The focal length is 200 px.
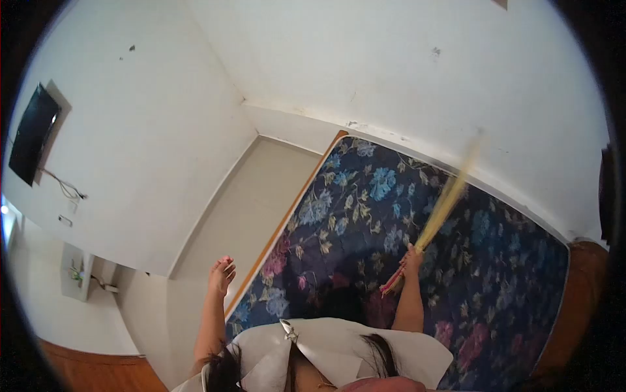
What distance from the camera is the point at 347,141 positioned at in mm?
1129

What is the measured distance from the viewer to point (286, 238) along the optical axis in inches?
38.17

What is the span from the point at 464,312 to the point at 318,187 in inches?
39.31

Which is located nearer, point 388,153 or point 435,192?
point 435,192

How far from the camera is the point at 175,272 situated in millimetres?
1688

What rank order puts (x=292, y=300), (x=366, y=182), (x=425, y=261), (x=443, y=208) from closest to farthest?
(x=443, y=208), (x=425, y=261), (x=292, y=300), (x=366, y=182)

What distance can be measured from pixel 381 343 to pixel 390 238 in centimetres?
68.1

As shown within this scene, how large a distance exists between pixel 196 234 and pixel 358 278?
5.725ft

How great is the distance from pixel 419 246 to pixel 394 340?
0.47 meters

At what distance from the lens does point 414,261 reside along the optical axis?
23.37 inches

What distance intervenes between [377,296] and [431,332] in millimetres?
336

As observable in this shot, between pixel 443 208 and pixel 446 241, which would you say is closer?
pixel 443 208

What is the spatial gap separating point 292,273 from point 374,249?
0.40 metres

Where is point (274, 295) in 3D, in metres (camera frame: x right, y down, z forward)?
(-0.172, 0.484, 0.865)

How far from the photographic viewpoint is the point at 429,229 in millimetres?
616

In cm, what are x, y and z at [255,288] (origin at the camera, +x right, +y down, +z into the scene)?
(-27.1, 46.7, 90.2)

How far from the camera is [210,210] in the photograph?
6.268ft

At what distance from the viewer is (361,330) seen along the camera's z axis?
10.53 inches

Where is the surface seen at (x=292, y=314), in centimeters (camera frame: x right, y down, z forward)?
(-8.0, 55.5, 81.2)

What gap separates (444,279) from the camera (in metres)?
0.71

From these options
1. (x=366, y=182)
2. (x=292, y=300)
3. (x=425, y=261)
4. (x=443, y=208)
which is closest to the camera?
(x=443, y=208)

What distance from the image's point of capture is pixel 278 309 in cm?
83.4

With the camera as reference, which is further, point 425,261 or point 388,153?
point 388,153
